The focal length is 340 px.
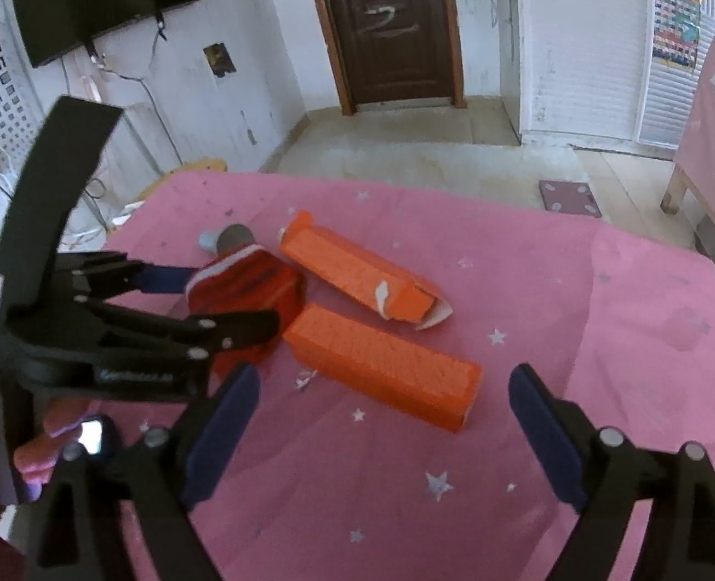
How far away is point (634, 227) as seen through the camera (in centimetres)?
104.9

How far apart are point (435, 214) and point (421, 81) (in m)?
2.261

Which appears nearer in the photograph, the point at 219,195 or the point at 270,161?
the point at 219,195

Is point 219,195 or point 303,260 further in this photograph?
point 219,195

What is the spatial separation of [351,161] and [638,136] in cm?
169.5

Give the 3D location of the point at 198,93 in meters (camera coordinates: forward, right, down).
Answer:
(1.220, -0.740, -0.876)

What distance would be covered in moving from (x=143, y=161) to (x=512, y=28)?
5.853ft

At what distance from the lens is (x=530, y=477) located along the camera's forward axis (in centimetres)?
11.0

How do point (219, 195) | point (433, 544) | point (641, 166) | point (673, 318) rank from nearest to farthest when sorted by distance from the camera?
point (433, 544) → point (673, 318) → point (219, 195) → point (641, 166)

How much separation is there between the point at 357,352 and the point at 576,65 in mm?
1841

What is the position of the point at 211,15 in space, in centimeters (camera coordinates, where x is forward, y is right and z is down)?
(112.8, -75.9, -133.3)

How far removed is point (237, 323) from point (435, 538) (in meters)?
0.131

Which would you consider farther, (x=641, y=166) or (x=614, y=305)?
(x=641, y=166)

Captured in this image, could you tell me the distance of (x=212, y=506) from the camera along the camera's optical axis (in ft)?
0.420

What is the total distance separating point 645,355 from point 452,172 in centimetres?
154.2

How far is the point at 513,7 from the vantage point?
1.057 m

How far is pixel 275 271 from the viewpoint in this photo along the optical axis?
19.9cm

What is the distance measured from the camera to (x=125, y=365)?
9.7 centimetres

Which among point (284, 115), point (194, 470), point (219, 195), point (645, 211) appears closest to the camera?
point (194, 470)

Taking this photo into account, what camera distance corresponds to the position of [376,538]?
11.0 centimetres

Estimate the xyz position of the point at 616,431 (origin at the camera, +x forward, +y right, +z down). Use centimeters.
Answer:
(6.3, 6.6, 3.8)

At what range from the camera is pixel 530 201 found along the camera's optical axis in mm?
1278

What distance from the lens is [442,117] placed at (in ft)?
6.322
